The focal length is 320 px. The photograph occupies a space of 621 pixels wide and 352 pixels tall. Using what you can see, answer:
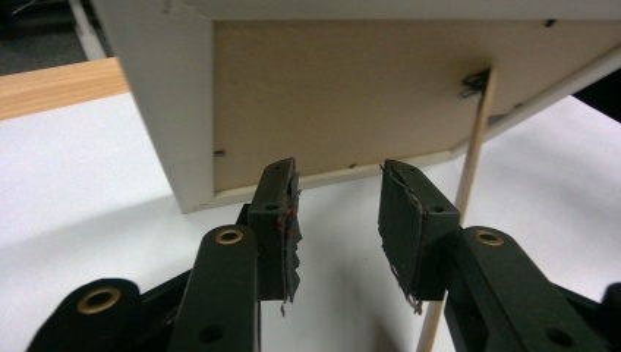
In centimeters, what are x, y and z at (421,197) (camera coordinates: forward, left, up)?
(8.2, -2.9, -0.5)

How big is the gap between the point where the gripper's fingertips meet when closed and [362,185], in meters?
0.16

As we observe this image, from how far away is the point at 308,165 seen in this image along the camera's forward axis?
0.22 meters

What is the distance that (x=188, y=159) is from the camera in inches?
5.96

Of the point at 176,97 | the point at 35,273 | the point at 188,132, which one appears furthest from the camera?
the point at 35,273

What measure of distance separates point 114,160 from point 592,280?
0.38 meters

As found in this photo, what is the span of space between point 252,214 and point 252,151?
9.8cm

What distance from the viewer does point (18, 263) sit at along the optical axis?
0.617 ft

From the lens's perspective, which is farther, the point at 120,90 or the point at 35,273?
the point at 120,90

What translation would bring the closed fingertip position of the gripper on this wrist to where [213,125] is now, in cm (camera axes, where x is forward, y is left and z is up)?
(2.0, 5.0, 2.9)

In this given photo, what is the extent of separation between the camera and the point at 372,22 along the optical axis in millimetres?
101

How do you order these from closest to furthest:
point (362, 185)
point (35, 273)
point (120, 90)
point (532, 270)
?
point (532, 270), point (35, 273), point (362, 185), point (120, 90)

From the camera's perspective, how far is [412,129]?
0.684ft

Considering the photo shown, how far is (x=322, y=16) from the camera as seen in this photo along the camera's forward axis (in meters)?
0.09

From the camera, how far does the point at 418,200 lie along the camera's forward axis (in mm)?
81

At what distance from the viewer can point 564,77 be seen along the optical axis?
18.7 centimetres

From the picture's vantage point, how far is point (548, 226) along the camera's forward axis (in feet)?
0.90

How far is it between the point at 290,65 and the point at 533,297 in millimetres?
95

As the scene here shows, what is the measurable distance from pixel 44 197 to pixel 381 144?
0.772 ft

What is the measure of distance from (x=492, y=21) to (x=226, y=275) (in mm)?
124

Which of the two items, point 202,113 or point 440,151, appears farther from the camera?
point 440,151

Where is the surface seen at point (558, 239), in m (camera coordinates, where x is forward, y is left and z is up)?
(0.266, -0.209, -0.053)

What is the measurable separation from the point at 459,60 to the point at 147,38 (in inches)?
4.80

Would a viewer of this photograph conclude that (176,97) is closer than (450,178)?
Yes

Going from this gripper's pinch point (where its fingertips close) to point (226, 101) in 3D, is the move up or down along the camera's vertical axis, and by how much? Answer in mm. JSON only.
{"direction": "up", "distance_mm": 36}

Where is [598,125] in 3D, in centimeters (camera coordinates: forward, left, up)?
(39.5, -36.0, 6.4)

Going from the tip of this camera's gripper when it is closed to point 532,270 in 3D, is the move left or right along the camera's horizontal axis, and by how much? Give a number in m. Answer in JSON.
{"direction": "right", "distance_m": 0.033}
